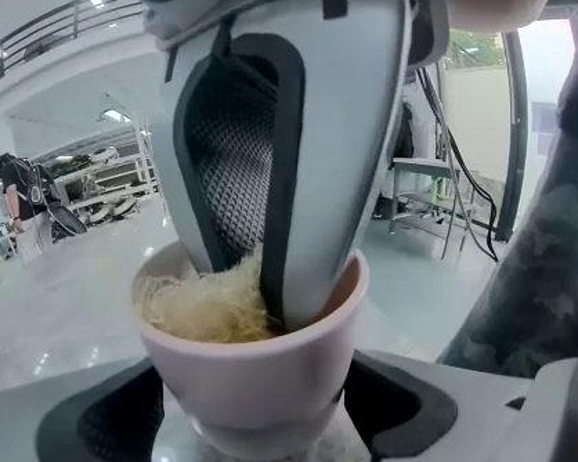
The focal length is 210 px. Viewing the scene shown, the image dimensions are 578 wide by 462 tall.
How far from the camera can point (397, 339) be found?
0.143 m

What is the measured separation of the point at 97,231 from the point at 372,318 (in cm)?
73.5

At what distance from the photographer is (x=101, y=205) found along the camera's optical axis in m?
2.243

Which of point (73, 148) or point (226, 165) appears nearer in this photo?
point (226, 165)

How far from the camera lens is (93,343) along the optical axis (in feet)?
0.404

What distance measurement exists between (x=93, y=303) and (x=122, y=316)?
0.216 feet

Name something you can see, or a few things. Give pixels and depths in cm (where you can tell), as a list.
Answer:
- fibre wad (203, 307)
- small pink cup (255, 352): 3.9 cm

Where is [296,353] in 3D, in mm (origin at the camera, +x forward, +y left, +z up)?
(42, -2, -27)

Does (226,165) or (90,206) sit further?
(90,206)

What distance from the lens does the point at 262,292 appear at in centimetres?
7.2

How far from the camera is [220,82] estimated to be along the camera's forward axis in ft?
0.260

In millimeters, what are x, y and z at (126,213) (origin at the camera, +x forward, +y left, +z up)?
(2342, 2197, 291)

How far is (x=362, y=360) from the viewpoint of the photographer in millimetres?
71

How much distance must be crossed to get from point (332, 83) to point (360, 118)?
0.012 metres

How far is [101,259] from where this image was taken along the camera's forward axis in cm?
29.6

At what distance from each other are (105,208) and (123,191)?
0.352m

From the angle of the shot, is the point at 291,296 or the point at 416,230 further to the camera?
the point at 416,230

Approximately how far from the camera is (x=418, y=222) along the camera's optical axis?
2.285 m
